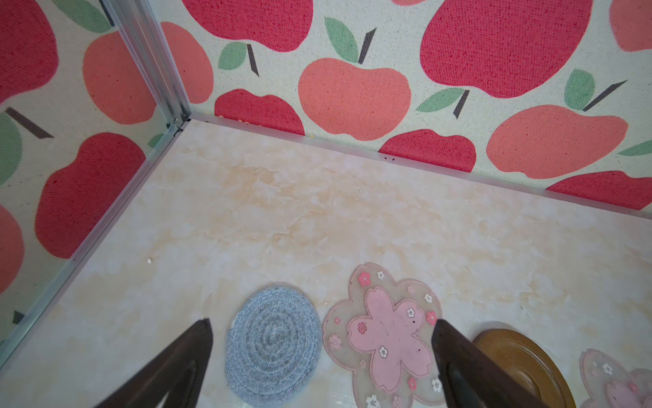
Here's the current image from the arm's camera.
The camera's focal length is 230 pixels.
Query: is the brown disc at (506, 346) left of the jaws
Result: No.
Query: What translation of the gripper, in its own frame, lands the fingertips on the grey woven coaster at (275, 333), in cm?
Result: Left 5.0 cm; down 15.4 cm; forward 10.6 cm.
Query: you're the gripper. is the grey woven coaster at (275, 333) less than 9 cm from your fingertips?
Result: No.
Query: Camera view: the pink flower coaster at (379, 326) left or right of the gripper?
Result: Right.
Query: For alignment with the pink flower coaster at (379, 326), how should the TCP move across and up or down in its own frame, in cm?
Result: Right 7.2 cm; down 16.3 cm.
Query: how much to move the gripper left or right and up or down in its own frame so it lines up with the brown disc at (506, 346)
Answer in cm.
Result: Right 22.0 cm; down 17.7 cm.
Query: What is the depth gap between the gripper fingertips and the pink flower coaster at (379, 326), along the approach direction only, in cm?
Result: About 11.9 cm.
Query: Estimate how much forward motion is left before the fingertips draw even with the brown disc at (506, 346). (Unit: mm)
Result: About 104 mm.
